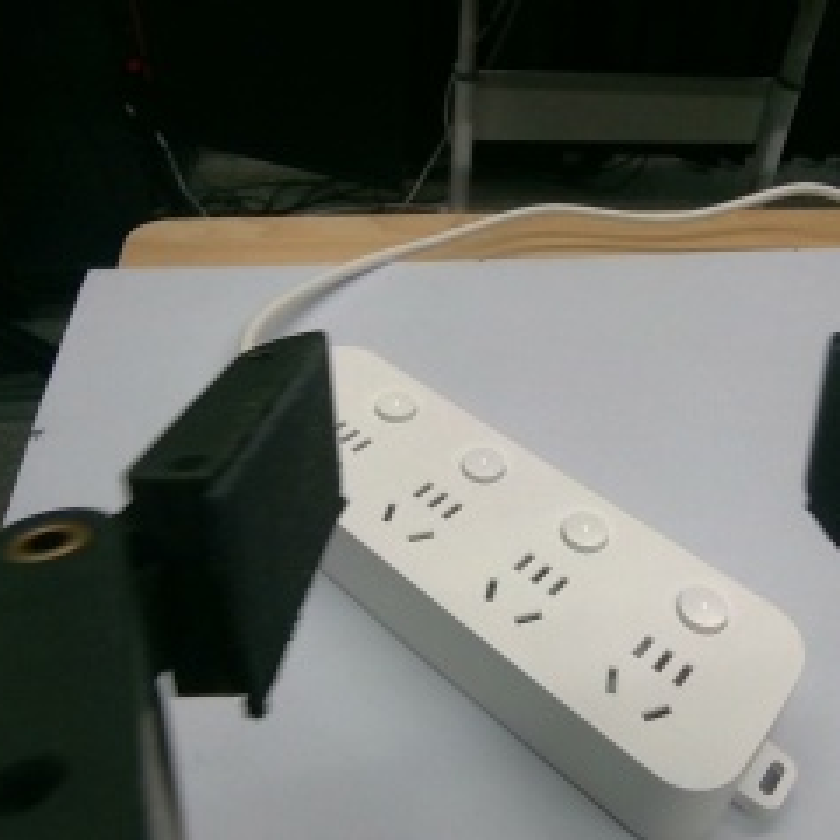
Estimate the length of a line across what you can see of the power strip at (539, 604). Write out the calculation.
Physical size ≈ 7.1 cm
Opposite edges: (481, 698), (604, 502)
Size in pixels = √((604 − 481)² + (698 − 502)²) = 231 px
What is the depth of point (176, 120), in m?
1.85
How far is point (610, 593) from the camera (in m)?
0.22
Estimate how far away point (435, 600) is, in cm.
21.4
